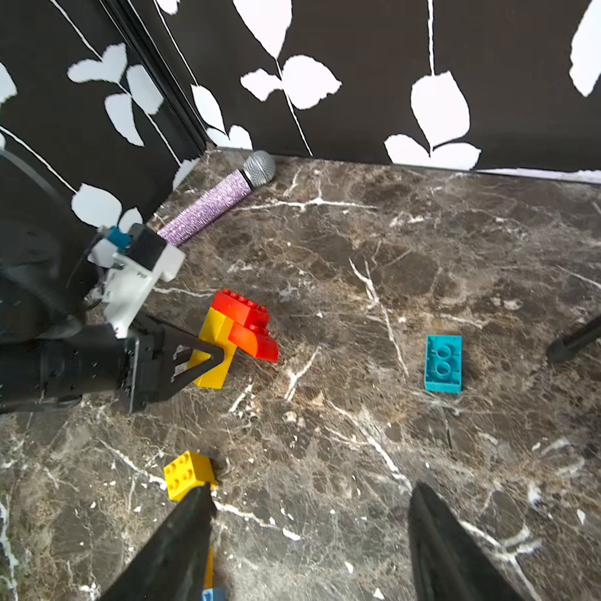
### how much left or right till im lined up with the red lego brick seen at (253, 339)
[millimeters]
Left: 53 millimeters.

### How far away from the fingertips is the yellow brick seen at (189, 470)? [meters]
0.285 meters.

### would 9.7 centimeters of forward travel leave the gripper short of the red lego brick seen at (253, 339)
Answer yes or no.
Yes.

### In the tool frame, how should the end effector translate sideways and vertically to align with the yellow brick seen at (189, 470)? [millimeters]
Left: 115 millimeters; down: 197 millimeters.

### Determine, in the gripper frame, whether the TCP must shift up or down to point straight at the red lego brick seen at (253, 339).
Down.

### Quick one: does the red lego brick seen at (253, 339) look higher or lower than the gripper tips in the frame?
Higher.

